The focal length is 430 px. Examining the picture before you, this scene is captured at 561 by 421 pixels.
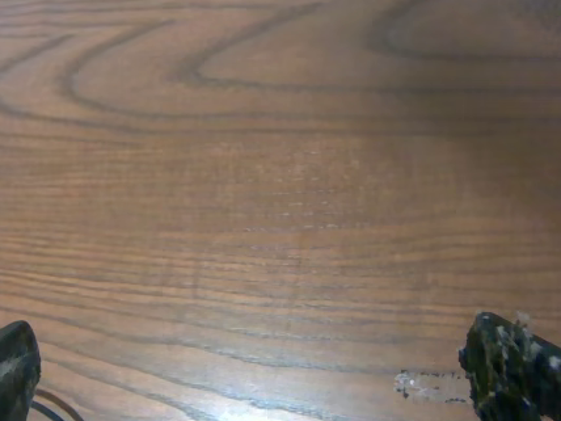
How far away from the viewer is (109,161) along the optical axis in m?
0.31

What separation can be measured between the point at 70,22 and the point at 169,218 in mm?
192

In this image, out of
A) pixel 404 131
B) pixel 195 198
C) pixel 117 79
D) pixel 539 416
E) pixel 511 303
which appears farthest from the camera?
pixel 117 79

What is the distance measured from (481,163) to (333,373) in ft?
0.50

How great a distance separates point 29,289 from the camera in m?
0.31

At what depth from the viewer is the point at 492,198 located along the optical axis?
25.4cm

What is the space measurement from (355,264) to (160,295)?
13.2cm

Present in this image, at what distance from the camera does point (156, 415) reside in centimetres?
27.6

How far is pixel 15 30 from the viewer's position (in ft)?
1.14

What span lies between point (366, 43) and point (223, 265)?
0.17 m

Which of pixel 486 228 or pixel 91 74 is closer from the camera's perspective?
pixel 486 228

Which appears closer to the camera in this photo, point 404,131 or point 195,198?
point 404,131

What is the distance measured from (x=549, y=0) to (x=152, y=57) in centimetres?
26.0

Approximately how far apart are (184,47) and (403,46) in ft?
0.50

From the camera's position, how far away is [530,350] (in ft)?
0.27

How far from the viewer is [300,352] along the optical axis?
0.865ft

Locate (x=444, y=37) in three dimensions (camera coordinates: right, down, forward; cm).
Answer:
(10.2, -10.8, 27.2)

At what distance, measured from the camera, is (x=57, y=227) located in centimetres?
31.1

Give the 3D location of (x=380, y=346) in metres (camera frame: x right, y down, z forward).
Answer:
(0.058, 0.080, 0.255)

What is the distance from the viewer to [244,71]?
0.30 metres

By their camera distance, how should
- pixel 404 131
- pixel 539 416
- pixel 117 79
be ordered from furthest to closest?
pixel 117 79, pixel 404 131, pixel 539 416

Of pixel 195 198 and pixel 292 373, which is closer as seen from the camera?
pixel 292 373

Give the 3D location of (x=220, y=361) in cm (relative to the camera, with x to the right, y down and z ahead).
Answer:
(-3.9, 9.7, 27.2)
